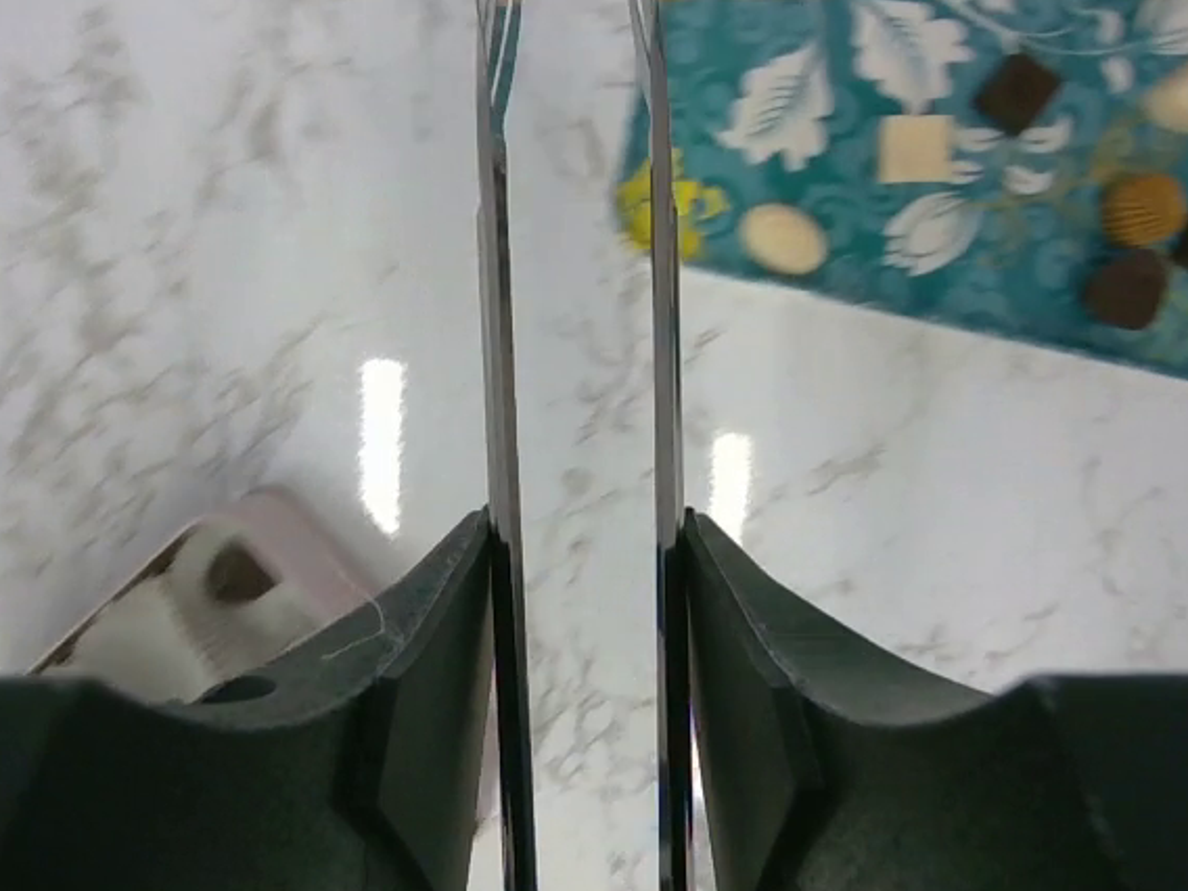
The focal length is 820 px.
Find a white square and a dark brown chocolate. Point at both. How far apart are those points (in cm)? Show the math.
White square: at (915, 143), depth ≈ 34.2 cm
Dark brown chocolate: at (1015, 93), depth ≈ 33.9 cm
Gap in the image plane ≈ 4.6 cm
Depth gap = 34.2 - 33.9 = 0.3 cm
Distance = sqrt(gap in the image plane^2 + depth gap^2) = sqrt(4.6^2 + 0.3^2) = 4.6 cm
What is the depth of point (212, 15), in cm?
36.6
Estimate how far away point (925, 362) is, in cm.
36.7
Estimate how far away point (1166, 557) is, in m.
0.372
